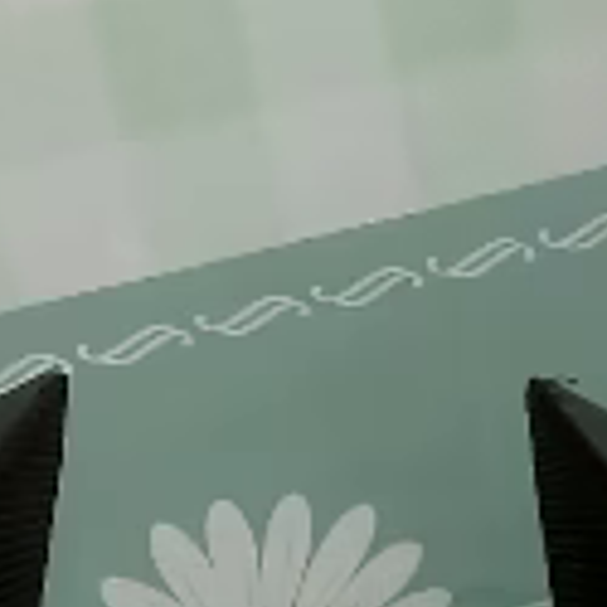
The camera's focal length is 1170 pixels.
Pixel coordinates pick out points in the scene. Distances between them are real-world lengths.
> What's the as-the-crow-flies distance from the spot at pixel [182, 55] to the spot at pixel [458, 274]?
4.0 inches
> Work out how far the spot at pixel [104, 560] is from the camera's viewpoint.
13.7 inches
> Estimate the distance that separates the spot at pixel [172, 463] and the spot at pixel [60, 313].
2.2 inches
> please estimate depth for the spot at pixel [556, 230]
13.5 inches
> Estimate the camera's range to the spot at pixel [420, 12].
12.8 inches
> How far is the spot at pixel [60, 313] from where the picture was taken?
13.1 inches
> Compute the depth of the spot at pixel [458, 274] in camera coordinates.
13.5 inches
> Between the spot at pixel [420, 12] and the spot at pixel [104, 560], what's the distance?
7.2 inches
